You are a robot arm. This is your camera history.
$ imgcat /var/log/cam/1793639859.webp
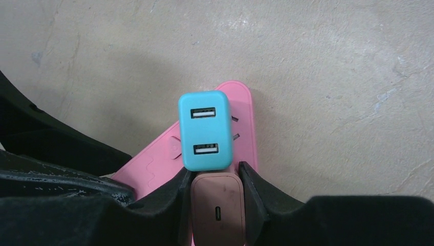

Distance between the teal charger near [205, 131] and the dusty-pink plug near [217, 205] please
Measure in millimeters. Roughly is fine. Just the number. 38
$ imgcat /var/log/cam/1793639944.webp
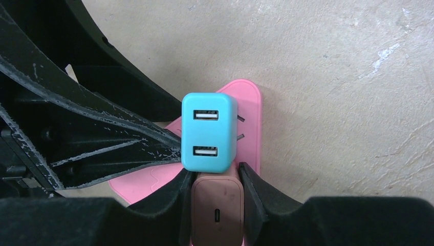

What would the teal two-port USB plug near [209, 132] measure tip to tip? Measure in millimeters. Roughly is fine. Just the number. 39
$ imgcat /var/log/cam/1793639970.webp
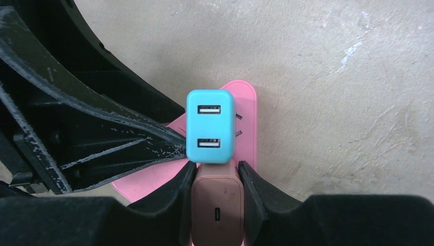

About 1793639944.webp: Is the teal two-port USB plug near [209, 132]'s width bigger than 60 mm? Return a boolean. False
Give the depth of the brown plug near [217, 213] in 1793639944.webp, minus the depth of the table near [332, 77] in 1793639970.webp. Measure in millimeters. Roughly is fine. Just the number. -58
